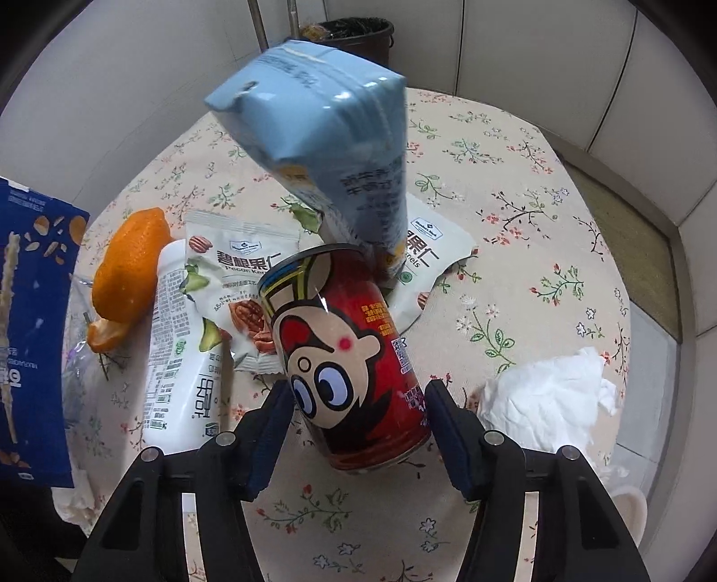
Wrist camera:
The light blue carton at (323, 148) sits 47 millimetres from the camera.
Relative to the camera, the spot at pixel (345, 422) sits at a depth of 90 millimetres.
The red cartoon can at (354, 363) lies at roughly 93 millimetres from the camera.
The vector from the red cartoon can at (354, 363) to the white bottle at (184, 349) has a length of 102 millimetres.
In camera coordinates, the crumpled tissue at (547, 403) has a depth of 89 millimetres.
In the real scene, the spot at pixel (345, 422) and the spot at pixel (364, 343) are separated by 28 millimetres, point to point.
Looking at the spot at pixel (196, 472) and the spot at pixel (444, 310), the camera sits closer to the spot at pixel (196, 472).
